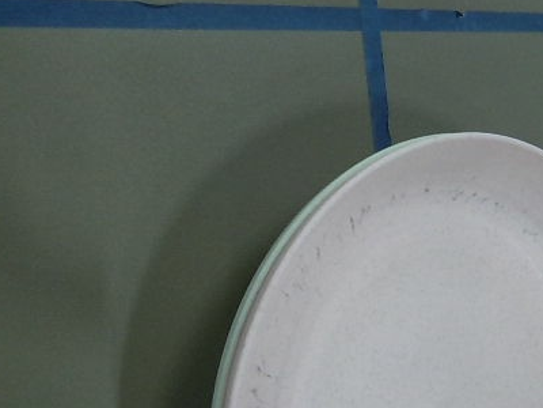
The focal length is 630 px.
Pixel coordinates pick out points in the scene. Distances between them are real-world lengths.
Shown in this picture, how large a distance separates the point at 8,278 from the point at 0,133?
4.7cm

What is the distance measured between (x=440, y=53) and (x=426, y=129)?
36 mm

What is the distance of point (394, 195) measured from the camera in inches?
9.70

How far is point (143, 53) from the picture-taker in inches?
8.84

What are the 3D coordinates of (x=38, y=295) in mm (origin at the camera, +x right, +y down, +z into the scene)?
(-77, 30, 209)

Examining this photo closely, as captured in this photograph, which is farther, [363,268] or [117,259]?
[363,268]

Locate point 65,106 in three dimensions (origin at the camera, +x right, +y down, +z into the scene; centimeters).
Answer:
(-6.9, -3.3, 21.2)

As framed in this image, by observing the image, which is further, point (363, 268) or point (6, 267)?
point (363, 268)

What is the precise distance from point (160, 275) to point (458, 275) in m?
0.129

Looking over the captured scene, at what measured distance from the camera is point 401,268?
10.19 inches

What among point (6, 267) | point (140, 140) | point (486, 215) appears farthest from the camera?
point (486, 215)

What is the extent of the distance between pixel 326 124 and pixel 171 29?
2.88 inches

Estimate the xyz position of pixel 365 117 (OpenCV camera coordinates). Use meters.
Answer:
(0.040, -0.037, 0.268)

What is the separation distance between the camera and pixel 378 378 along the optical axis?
0.831 feet

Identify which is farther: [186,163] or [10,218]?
[186,163]

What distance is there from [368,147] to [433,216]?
0.040 meters

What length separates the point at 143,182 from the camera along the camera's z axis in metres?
0.224

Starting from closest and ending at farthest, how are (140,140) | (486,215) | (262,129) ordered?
(140,140)
(262,129)
(486,215)

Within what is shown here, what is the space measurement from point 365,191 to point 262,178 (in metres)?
0.041

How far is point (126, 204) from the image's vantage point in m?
0.222

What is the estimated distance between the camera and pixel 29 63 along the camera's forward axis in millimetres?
207

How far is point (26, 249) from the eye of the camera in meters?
0.207

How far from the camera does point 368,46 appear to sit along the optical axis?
10.59 inches
